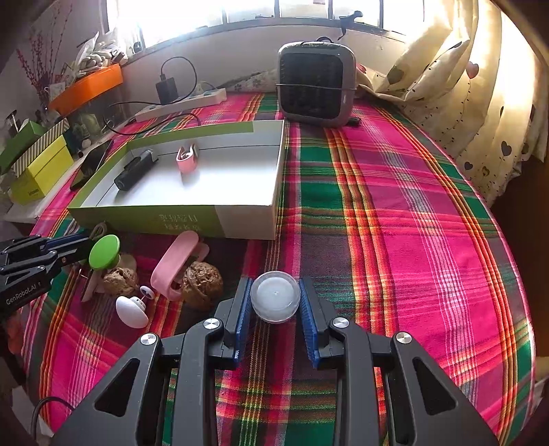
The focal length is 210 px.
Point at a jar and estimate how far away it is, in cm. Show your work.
Position in the image: (275, 300)
Edges: (271, 271), (280, 323)
Size in pixels = √((280 − 271)² + (323 − 271)²) = 53 px
Physical size ≈ 2.9 cm
Depth = focal length × physical size / size in pixels = 210 × 2.9 / 53 = 11.5 cm
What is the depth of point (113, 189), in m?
0.224
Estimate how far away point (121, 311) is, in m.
0.102
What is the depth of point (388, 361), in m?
0.061
